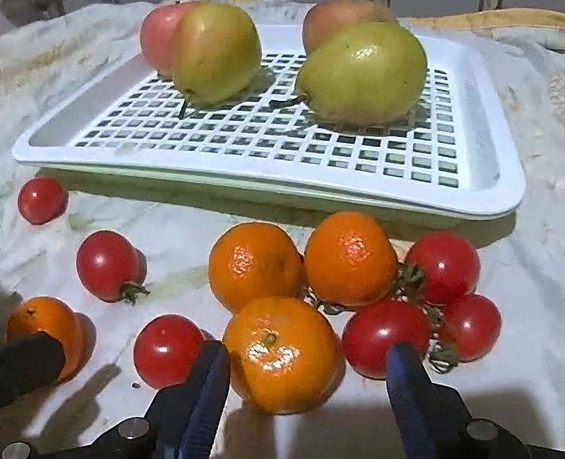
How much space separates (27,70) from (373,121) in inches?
17.69

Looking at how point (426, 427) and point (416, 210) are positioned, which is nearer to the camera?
point (426, 427)

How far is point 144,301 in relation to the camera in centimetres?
17.8

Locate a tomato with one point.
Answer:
(386, 337)

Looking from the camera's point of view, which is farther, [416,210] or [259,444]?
[416,210]

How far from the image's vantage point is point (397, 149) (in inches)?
9.40

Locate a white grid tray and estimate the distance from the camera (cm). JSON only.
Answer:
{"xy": [279, 186], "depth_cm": 18.3}

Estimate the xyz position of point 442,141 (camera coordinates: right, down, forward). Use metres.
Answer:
(0.104, -0.058, 0.250)

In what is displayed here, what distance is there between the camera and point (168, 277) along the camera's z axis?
18.8 centimetres

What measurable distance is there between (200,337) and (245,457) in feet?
0.154

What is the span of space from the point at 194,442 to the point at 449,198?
14.0 cm

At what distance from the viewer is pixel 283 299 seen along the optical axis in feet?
0.464

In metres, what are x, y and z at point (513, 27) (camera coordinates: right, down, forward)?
(0.273, -0.247, 0.392)

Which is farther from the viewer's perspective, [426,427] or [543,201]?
[543,201]

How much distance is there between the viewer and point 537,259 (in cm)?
17.7

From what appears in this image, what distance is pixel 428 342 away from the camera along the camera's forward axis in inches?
5.54

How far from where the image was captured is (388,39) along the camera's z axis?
0.218 m

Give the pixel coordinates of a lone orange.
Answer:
[49,327]

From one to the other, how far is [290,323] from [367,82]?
15.1 centimetres

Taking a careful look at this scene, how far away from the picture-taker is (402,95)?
225 mm
